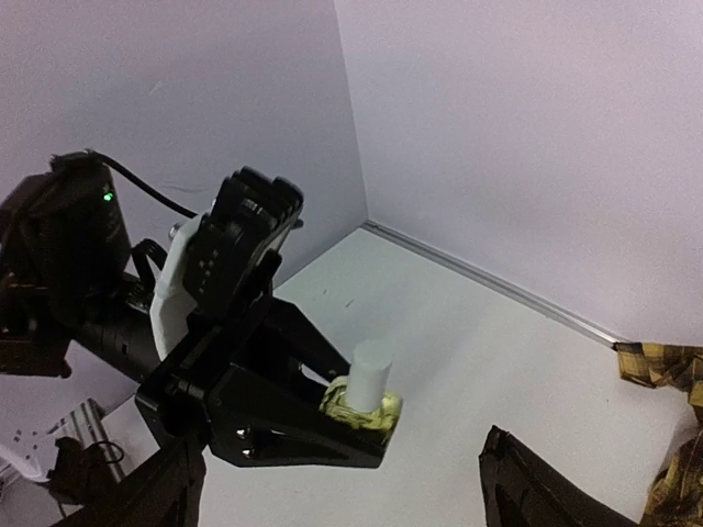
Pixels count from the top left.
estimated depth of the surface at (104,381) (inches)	23.4
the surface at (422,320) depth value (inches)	25.9
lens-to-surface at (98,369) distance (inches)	22.7
